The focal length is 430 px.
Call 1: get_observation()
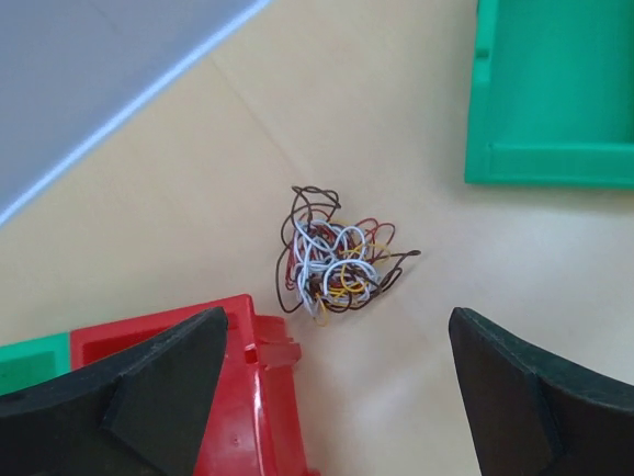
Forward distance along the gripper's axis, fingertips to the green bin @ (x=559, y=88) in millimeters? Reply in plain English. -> 203mm ahead.
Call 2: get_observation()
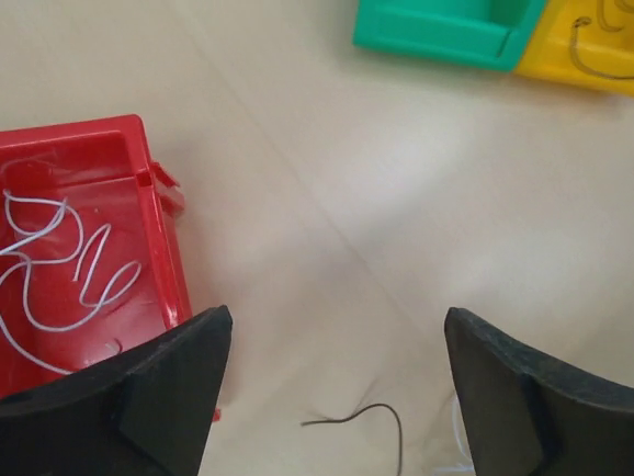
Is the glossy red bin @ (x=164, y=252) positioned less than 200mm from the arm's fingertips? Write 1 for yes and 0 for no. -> 1
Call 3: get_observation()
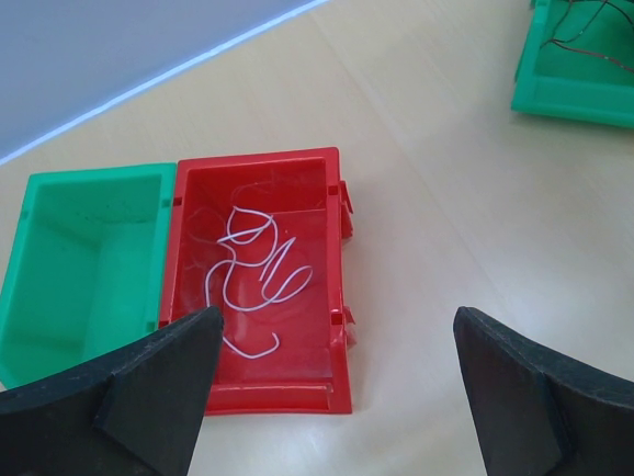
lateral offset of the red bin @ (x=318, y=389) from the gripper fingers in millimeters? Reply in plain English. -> Roughly 17mm left for the red bin @ (x=318, y=389).
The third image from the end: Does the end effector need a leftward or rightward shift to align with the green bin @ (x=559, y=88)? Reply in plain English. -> Pretty sure it's right.
